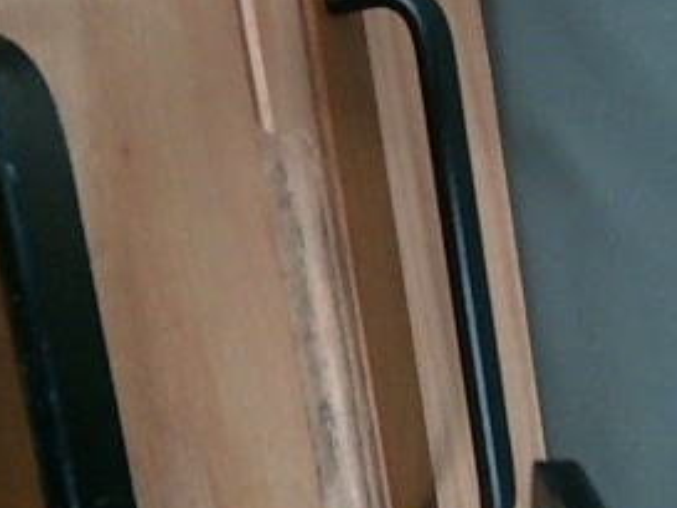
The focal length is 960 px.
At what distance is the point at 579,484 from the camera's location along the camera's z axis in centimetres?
13.6

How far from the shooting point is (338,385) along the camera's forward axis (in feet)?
0.89

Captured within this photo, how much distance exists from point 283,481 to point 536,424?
0.603ft

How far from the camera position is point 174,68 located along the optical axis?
8.57 inches

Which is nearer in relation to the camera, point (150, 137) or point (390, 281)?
point (150, 137)

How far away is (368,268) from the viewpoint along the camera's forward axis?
0.939 feet

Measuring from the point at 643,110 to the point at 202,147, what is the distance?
0.671ft

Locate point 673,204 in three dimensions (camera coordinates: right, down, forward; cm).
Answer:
(12.7, -1.9, 36.8)

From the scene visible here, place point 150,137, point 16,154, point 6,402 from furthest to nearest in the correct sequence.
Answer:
1. point 150,137
2. point 6,402
3. point 16,154

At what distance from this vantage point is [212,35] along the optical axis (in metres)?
0.23

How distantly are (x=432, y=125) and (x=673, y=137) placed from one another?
0.12 m

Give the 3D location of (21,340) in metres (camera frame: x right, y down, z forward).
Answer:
(-0.046, 0.012, 0.139)

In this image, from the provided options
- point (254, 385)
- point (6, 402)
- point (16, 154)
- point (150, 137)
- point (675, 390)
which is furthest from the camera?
point (675, 390)

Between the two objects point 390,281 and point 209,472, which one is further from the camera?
point 390,281

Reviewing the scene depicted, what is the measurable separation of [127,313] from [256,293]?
4.7 centimetres

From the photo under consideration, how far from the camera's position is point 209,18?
0.755 feet

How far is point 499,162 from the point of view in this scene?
0.38 metres

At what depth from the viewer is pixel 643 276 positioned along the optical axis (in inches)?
14.98

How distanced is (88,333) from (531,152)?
0.899ft

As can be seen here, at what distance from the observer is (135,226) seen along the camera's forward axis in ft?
0.67

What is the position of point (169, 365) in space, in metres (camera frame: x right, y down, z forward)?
(-0.037, 0.024, 0.211)

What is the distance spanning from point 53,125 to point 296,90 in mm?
123
